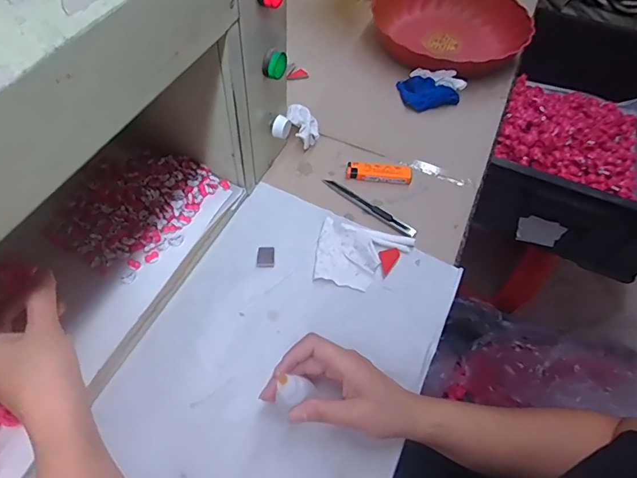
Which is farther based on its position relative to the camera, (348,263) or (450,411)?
(348,263)

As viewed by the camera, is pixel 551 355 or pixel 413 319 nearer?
pixel 413 319

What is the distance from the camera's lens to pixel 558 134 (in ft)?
2.82

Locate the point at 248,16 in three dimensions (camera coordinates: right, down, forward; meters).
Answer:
(-0.062, -0.194, 0.374)

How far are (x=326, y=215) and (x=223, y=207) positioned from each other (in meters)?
0.12

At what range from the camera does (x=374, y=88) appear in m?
0.77

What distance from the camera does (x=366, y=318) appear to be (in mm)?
448

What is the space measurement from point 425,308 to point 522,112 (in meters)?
0.63

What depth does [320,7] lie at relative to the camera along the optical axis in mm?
821

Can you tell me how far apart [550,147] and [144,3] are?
80.7cm

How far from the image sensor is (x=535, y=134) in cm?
85.9

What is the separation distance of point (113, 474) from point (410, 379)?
264 mm

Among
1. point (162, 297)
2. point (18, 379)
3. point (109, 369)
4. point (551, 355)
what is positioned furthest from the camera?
point (551, 355)

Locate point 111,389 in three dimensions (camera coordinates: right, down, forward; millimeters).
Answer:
(-188, 137, 379)

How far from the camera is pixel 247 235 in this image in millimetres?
488

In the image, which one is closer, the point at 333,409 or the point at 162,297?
the point at 333,409

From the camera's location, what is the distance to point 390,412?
1.128ft

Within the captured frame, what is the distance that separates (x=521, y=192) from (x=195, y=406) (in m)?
0.58

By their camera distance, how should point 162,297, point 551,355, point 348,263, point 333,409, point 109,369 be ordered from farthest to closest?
point 551,355, point 348,263, point 162,297, point 109,369, point 333,409

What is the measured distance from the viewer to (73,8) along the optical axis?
0.24 meters

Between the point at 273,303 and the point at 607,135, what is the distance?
2.737ft

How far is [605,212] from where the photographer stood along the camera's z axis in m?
0.67

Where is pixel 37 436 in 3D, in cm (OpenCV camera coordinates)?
(-16.9, 11.9, 24.8)
